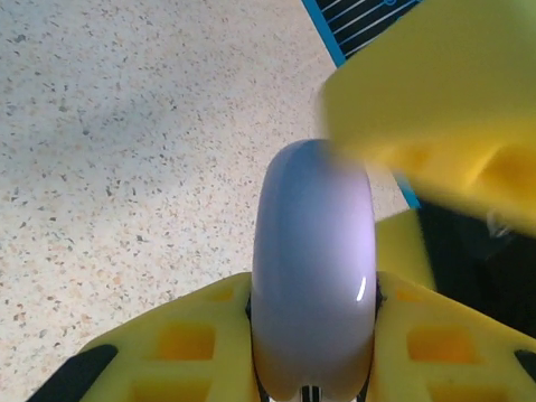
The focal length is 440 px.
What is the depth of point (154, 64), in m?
0.314
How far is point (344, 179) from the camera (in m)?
0.071
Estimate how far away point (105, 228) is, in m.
0.234
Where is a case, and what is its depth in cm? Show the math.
Position in the image: (313, 264)
Edge pixels: (252, 274), (376, 274)
Size in the image = 376 − 252 = 124 px
True size ≈ 1.9 cm
Distance from the camera = focal length × true size / size in the image = 440 × 1.9 / 124 = 6.7 cm
